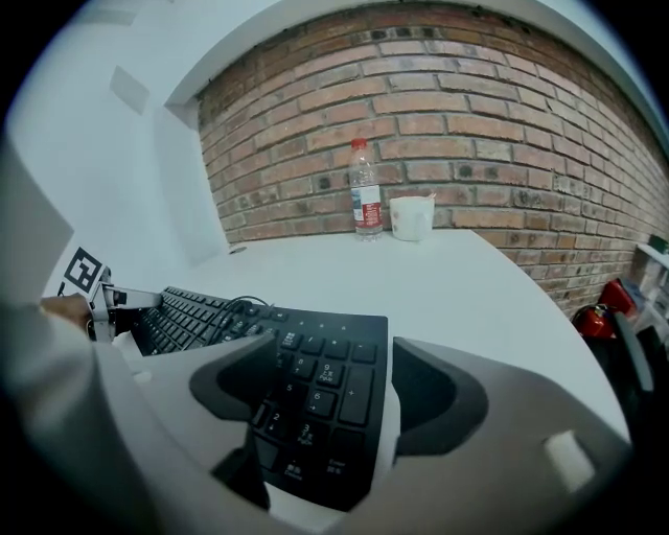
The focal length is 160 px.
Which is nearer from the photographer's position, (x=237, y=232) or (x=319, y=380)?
(x=319, y=380)

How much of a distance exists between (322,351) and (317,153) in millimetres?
452

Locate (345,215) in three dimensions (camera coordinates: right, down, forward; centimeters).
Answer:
(3.1, -13.6, 43.1)

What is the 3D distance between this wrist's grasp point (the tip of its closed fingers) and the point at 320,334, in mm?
4

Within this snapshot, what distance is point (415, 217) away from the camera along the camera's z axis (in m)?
0.29

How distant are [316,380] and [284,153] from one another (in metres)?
0.52

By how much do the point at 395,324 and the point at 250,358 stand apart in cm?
12.9

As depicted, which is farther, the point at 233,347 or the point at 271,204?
the point at 271,204

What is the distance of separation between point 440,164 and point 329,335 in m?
0.43

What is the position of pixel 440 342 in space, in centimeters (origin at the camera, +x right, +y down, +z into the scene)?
(9.1, 6.7, 11.3)

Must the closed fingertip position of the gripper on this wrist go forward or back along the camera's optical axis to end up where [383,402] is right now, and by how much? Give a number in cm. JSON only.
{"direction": "back", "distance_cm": 3.8}

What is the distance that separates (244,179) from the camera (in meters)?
0.47

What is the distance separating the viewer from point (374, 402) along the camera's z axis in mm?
68

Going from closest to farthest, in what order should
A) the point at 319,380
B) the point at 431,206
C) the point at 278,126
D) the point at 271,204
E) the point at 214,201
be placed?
the point at 319,380 < the point at 431,206 < the point at 278,126 < the point at 271,204 < the point at 214,201

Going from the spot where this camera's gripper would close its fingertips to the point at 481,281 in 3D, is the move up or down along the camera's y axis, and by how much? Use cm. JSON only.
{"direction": "up", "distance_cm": 3.0}

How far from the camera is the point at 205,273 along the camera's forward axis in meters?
0.36

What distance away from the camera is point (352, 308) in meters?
0.18

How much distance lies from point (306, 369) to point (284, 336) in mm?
28

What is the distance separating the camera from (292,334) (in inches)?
4.15

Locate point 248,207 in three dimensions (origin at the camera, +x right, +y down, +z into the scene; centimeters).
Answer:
(-31.2, -20.6, 51.4)

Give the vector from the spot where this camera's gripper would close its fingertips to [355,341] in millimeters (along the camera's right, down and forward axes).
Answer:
(23, 5, 5)

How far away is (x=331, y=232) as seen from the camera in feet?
1.53

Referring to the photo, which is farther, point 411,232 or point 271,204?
point 271,204

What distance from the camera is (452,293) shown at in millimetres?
163

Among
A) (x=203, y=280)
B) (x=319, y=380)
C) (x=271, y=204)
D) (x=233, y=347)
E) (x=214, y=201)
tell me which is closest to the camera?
(x=233, y=347)

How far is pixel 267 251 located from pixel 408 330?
40.5cm

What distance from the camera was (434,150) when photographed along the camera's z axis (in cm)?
28.9
